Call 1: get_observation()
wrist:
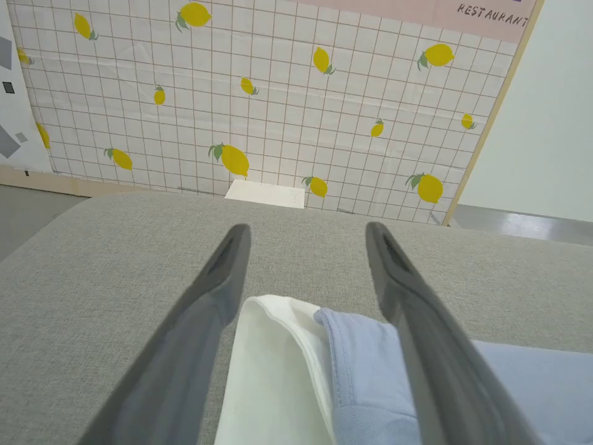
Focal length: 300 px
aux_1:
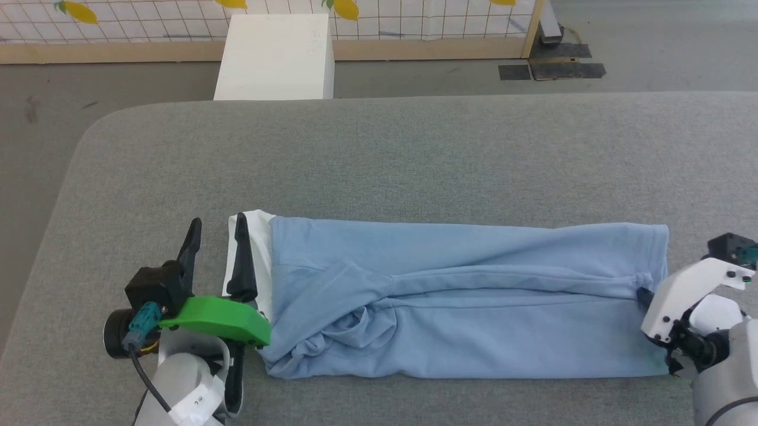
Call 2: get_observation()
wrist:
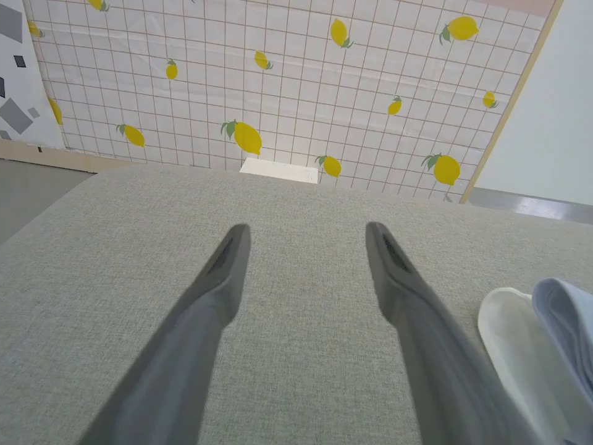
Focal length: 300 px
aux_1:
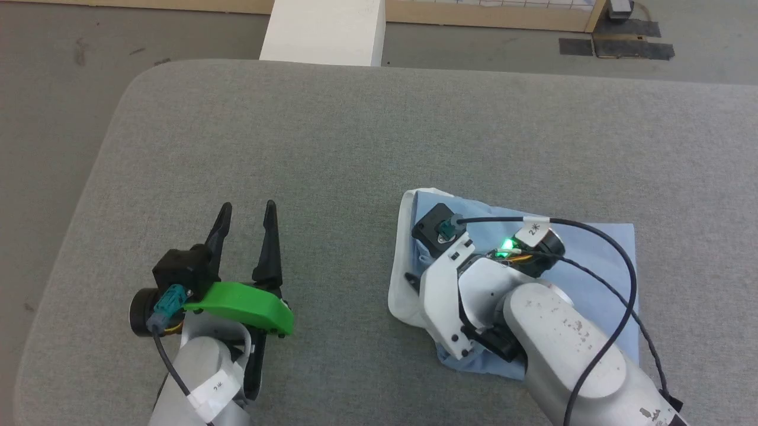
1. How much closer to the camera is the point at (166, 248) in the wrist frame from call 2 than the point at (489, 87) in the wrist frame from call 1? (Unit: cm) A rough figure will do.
49
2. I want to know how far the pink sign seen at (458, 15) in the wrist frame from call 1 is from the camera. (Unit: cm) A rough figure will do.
67
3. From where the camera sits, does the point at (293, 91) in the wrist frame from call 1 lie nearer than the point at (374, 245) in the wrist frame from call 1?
no
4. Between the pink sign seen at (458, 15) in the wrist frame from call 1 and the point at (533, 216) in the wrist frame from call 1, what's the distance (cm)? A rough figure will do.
86
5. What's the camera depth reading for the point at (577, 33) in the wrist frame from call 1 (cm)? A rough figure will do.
80
